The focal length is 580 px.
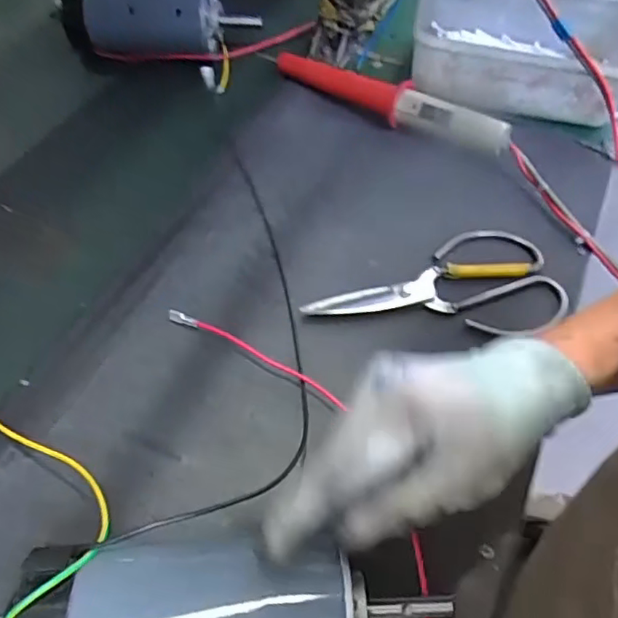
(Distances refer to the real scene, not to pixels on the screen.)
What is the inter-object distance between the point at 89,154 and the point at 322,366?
1.130 feet

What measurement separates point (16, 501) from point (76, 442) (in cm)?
4.9

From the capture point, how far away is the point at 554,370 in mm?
275

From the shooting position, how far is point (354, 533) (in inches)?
10.21

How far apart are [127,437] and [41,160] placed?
33.1 cm

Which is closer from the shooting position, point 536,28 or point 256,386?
point 256,386

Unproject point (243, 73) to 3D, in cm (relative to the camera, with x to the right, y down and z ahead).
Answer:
(-7.2, -25.9, 64.5)

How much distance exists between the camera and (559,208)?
0.504 metres

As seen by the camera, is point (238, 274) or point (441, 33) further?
point (441, 33)

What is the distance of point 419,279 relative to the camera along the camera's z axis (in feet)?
1.520

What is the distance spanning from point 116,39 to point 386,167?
345mm

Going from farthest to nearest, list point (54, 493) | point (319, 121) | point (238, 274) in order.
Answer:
point (319, 121) → point (238, 274) → point (54, 493)

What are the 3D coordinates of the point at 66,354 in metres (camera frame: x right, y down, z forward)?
(-0.178, 0.033, 0.421)

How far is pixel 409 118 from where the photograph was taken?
0.553m

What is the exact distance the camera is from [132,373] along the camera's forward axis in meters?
0.411

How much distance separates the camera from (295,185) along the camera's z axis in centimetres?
52.6

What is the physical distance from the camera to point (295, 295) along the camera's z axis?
453 millimetres

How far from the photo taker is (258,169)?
534 mm

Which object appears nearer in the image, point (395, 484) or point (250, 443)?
point (395, 484)

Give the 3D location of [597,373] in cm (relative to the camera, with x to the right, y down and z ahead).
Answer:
(14.0, 3.1, 28.3)

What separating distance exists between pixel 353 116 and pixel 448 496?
43.6 cm

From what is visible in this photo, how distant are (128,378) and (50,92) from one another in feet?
1.401

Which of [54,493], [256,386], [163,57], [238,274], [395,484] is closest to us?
[395,484]
